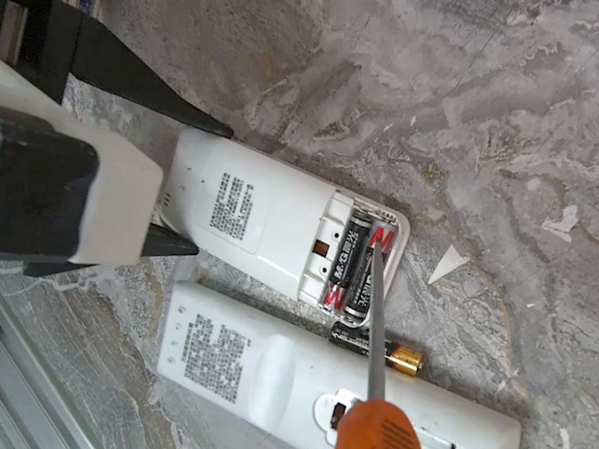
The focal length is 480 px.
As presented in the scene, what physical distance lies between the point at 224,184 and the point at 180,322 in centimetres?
7.0

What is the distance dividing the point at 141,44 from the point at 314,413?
218mm

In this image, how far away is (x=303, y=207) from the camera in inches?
8.77

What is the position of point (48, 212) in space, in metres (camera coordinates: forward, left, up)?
(0.131, 0.061, 0.002)

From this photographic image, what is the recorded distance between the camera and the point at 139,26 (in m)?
0.30

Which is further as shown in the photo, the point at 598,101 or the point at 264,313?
the point at 264,313

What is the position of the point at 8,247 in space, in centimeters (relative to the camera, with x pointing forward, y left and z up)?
(12.5, 6.8, -0.6)

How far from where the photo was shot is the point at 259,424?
0.23 meters

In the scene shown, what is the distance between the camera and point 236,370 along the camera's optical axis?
0.761ft

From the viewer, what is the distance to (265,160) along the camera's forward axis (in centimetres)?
23.7

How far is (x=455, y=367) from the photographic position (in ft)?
0.65

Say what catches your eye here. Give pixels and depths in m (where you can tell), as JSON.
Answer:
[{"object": "metal rail", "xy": [64, 429], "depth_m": 0.320}, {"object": "outer battery", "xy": [366, 287]}]

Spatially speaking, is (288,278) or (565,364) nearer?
(565,364)

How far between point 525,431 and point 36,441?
310mm

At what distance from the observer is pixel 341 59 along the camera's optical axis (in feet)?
0.78

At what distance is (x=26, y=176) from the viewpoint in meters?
0.12

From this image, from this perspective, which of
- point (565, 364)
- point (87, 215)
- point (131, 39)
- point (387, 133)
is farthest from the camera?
point (131, 39)

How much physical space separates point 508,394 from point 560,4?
149 mm
